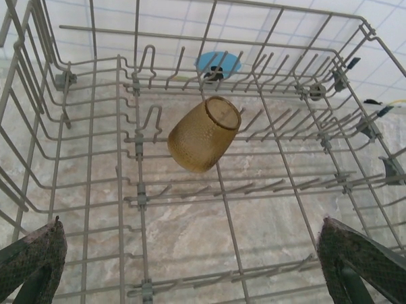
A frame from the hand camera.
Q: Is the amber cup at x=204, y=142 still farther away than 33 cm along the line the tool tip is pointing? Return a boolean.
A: false
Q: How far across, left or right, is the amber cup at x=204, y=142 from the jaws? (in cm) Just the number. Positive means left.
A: -1.5
